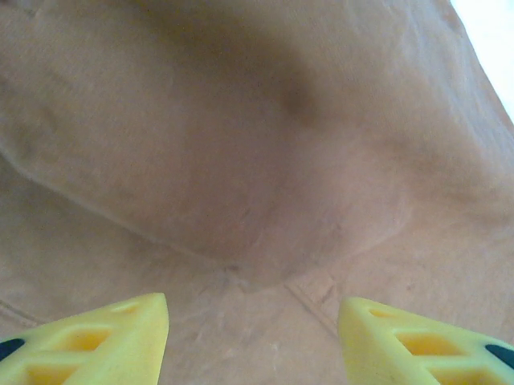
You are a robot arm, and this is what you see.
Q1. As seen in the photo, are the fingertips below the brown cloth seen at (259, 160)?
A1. yes

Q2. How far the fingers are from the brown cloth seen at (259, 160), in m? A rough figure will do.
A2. about 0.09 m

